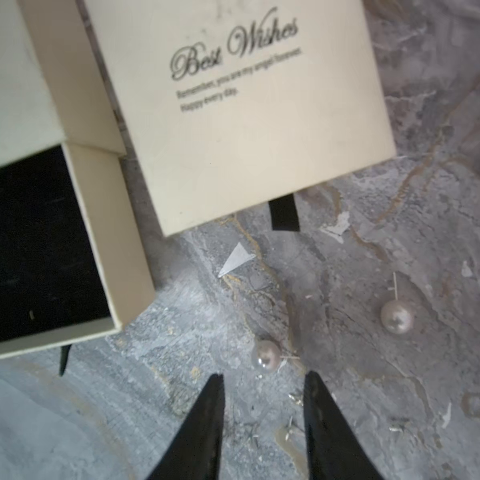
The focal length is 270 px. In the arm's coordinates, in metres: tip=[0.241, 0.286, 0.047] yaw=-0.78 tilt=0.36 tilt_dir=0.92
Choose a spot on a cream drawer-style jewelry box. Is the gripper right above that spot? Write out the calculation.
Cream drawer-style jewelry box: pixel (22, 247)
Going straight down, the gripper lands at: (272, 338)
Error right in the image ≈ -0.103 m
Error up in the image ≈ 0.044 m
Image right, in the arm's axes = (cos(yaw), sin(yaw)) = (cos(-0.78), sin(-0.78)) = (0.711, -0.703)
Image up, in the arm's axes = (-sin(yaw), cos(yaw)) = (0.703, 0.711)
Move = error right × image right + error up × image up = -0.103 × (0.711, -0.703) + 0.044 × (0.703, 0.711) = (-0.042, 0.104) m
New position = tip + move = (0.241, 0.286) + (-0.042, 0.104) = (0.199, 0.390) m
Distance to move = √((-0.042)² + 0.104²) = 0.112 m
Lined up (within 0.02 m)? 0.112 ≥ 0.02, so no
